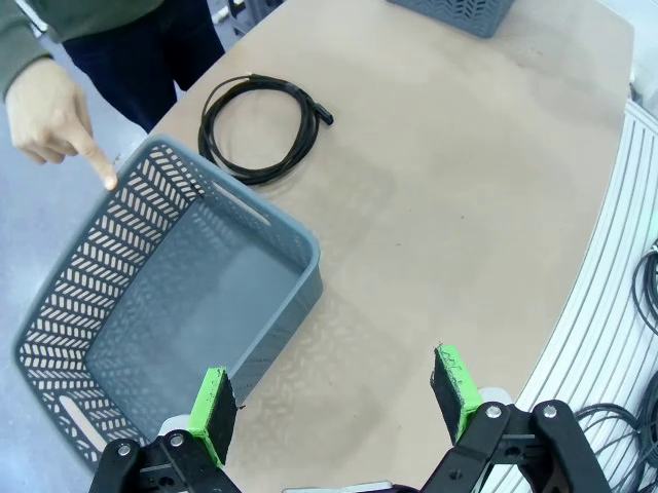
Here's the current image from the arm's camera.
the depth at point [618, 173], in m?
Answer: 0.547 m
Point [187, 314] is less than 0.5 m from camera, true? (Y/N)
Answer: Y
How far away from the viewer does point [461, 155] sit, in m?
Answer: 0.434 m
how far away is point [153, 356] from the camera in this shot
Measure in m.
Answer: 0.399 m
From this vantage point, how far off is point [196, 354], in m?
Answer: 0.396 m
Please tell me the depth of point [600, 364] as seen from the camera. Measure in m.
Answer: 0.469 m
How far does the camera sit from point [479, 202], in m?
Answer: 0.414 m
